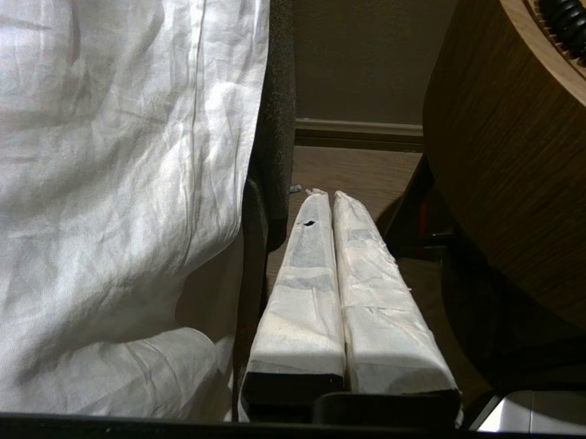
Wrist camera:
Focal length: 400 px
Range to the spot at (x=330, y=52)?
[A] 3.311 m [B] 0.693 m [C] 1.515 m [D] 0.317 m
B
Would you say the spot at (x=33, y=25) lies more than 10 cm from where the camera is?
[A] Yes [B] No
A
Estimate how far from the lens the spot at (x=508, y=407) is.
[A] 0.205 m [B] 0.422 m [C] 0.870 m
B
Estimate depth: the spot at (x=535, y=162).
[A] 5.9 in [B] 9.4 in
B
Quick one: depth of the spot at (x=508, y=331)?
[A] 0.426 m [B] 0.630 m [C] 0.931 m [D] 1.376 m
B
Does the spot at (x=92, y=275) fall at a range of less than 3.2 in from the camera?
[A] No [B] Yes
A
